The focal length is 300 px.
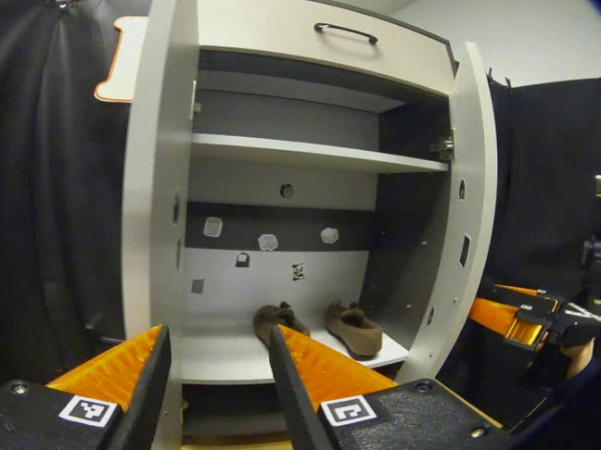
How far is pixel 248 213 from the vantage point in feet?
2.233

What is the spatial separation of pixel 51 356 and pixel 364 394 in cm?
100.7

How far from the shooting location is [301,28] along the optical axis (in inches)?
16.09

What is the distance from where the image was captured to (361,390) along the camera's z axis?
94mm

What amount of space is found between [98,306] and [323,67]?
84.1cm

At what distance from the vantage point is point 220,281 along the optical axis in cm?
68.9

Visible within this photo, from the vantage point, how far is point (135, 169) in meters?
0.131

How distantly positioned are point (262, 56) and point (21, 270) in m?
0.823

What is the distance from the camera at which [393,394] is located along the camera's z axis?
0.267ft

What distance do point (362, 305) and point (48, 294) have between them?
0.891 m

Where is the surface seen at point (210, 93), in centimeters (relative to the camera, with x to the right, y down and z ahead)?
(-20.1, -35.8, 62.2)

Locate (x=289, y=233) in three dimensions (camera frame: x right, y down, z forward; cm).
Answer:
(-2.5, 2.4, 71.6)

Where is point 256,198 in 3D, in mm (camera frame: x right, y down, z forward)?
(-102, -69, 680)

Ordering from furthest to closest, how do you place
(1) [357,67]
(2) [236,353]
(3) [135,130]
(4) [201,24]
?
1. (2) [236,353]
2. (1) [357,67]
3. (4) [201,24]
4. (3) [135,130]

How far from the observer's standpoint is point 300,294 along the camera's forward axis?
0.752 metres

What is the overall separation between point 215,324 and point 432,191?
2.019ft

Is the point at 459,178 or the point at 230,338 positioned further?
the point at 230,338

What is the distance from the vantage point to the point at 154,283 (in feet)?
0.513

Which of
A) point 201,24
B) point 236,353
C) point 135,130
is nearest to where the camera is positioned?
point 135,130

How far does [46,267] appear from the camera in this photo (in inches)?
22.99

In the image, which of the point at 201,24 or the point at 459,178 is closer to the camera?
the point at 201,24

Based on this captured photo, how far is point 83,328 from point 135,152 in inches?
32.53

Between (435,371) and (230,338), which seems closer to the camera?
(435,371)
